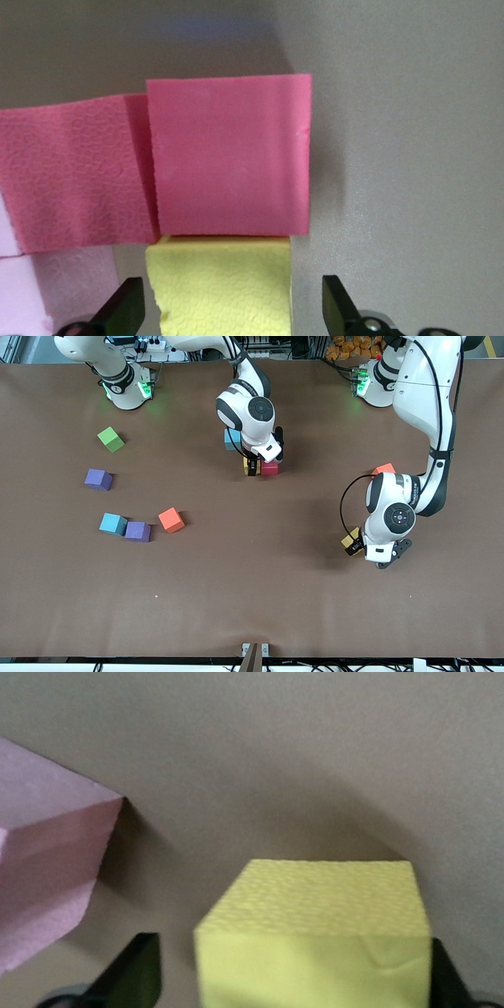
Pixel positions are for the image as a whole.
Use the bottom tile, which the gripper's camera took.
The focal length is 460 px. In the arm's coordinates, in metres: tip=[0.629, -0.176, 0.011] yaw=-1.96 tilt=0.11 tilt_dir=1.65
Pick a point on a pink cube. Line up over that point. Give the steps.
Pink cube: at (10, 854)
Spot straight below the gripper: (289, 963)
Offset right in the image ≈ -0.070 m
Offset up in the image ≈ 0.050 m
Image right, in the arm's axes = (cos(yaw), sin(yaw)) = (cos(-1.96), sin(-1.96)) = (-0.379, -0.925)
Image up, in the arm's axes = (-sin(yaw), cos(yaw)) = (0.925, -0.379)
Move = offset right · image right + offset up · image up = -0.070 · (-0.379, -0.925) + 0.050 · (0.925, -0.379) = (0.073, 0.046) m
New position = tip + move = (0.629, -0.176) + (0.073, 0.046) = (0.702, -0.130) m
Distance to move = √(0.073² + 0.046²) = 0.086 m
Lined up to begin with (within 0.02 m)? 0.086 ≥ 0.02, so no
